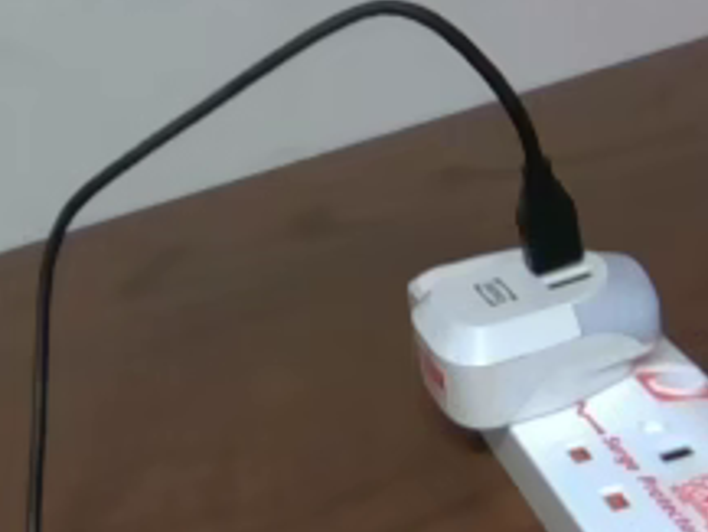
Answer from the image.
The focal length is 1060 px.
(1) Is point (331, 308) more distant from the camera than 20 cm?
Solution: yep
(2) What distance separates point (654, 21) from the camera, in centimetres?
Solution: 63.0 cm or so.
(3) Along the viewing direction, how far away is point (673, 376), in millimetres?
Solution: Maybe 353 mm.
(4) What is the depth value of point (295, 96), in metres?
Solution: Approximately 0.594 m.
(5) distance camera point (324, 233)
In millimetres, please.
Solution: Roughly 528 mm from the viewpoint.
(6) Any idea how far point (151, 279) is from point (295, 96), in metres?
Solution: The distance is about 0.137 m.
